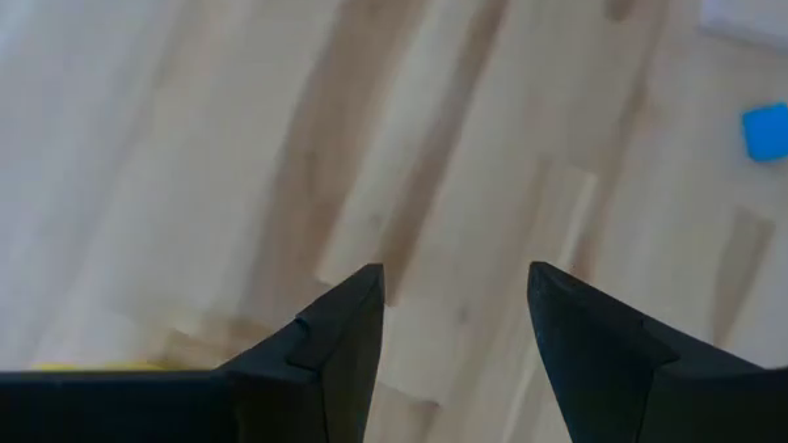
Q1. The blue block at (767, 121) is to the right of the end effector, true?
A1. yes

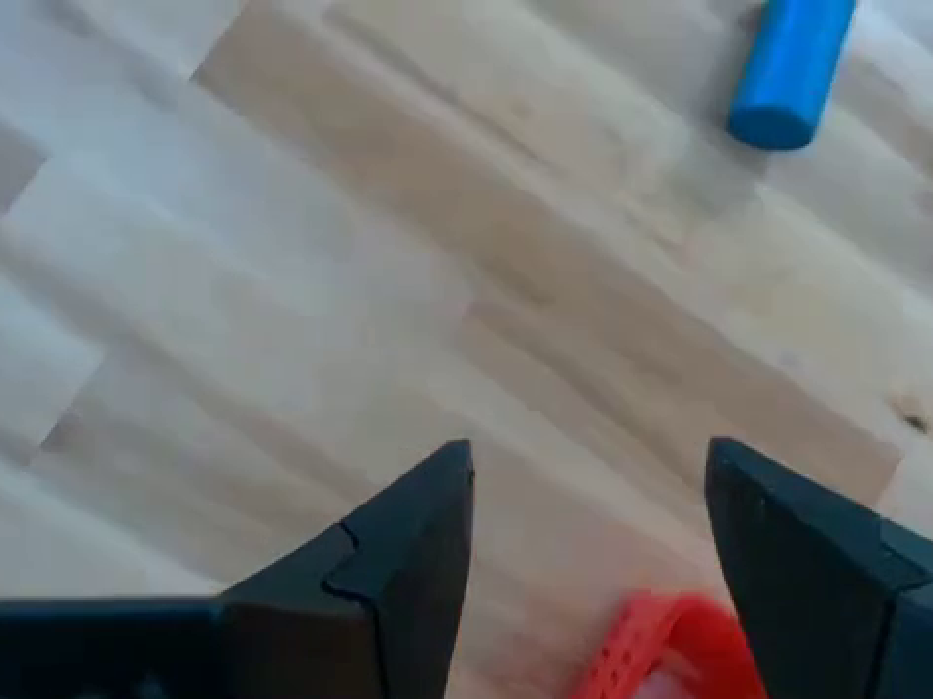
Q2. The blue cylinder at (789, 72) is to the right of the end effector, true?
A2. yes

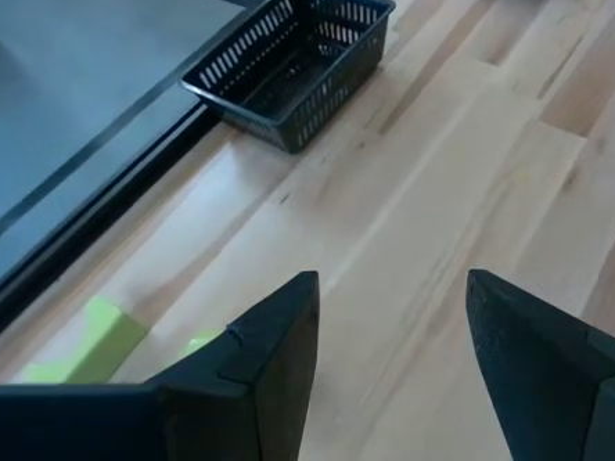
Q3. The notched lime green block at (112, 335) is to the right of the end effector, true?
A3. no

